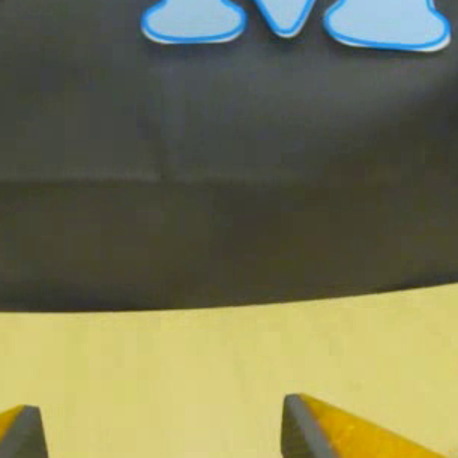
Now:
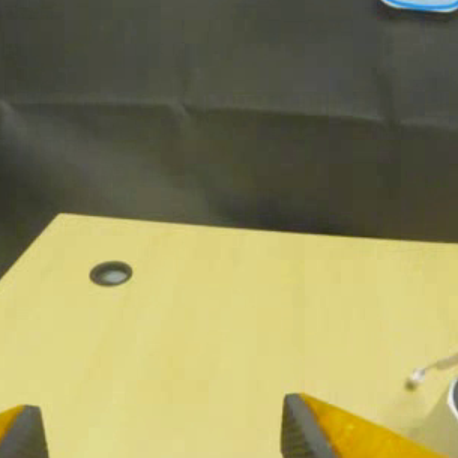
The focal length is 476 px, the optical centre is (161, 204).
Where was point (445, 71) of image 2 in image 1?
[227, 112]
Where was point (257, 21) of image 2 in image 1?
[5, 76]
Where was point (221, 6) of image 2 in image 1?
out of view
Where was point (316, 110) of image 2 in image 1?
[78, 172]
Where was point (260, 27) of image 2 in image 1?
[9, 83]
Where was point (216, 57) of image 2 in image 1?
out of view
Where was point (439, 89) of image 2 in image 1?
[221, 134]
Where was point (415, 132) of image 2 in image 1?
[197, 187]
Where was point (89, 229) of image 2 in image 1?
out of view
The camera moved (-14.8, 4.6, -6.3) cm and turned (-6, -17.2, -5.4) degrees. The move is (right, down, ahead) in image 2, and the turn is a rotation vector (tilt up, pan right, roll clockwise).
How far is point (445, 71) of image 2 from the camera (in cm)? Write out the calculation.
Match in image 1: (227, 112)
Lens distortion: too large to triangulate
Depth ≈ 58.5 cm
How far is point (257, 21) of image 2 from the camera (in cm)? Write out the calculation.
Match in image 1: (5, 76)
Lens distortion: too large to triangulate
Depth ≈ 65.4 cm
